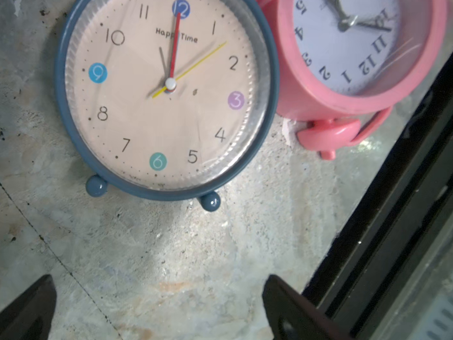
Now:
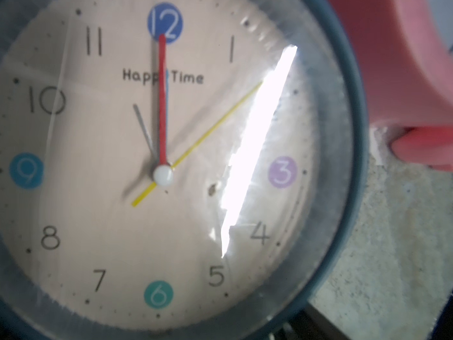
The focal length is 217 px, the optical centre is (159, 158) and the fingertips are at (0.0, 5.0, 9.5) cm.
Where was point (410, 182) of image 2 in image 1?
[306, 163]
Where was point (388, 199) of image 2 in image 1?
[291, 170]
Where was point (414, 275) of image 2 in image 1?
[302, 232]
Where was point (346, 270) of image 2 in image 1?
[256, 212]
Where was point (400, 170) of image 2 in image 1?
[301, 153]
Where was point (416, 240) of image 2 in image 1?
[306, 206]
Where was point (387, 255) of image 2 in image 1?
[285, 211]
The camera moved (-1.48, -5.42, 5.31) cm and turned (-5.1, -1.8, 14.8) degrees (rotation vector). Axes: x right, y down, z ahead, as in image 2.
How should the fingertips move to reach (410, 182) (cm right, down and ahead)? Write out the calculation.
Match in image 1: (306, 163)
Lens distortion: small
With the camera's turn undone = (306, 163) rotated by (5.1, 1.8, -14.8) degrees = (311, 104)
Parallax in x = 311 - 410 = -99 px
Pixels from centre = 311 - 159 = 152 px
Depth = (focal length * move right - pixels from centre * move ahead) / parallax = (217 * (-1.48) - 152 * 5.31) / (-99) = (-321.16 - 807.12) / (-99) = -1128.28 / (-99) = 11.4 cm
Right of the camera = (x - centre x) * depth / focal length = (410 - 159) * 11.4 / 217 = 13.2 cm
Down from the camera = (y - centre y) * depth / focal length = (182 - 158) * 11.4 / 217 = 1.3 cm
From the fingertips = (right, down, depth) - fingertips = (13.2, 1.3, 11.4) - (0.0, 5.0, 9.5) = (13.2, -3.7, 1.9) cm
Between the fingers? no
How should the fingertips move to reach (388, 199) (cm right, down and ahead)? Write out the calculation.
Match in image 1: (291, 170)
Lens distortion: small
With the camera's turn undone = (291, 170) rotated by (5.1, 1.8, -14.8) degrees = (297, 115)
Parallax in x = 297 - 388 = -91 px
Pixels from centre = 297 - 159 = 138 px
Depth = (focal length * move right - pixels from centre * move ahead) / parallax = (217 * (-1.48) - 138 * 5.31) / (-91) = (-321.16 - 732.78) / (-91) = -1053.94 / (-91) = 11.6 cm
Right of the camera ≈ 12.3 cm
Down from the camera ≈ 2.0 cm
From the fingertips = (right, down, depth) - fingertips = (12.3, 2.0, 11.6) - (0.0, 5.0, 9.5) = (12.3, -3.0, 2.1) cm
Between the fingers? no
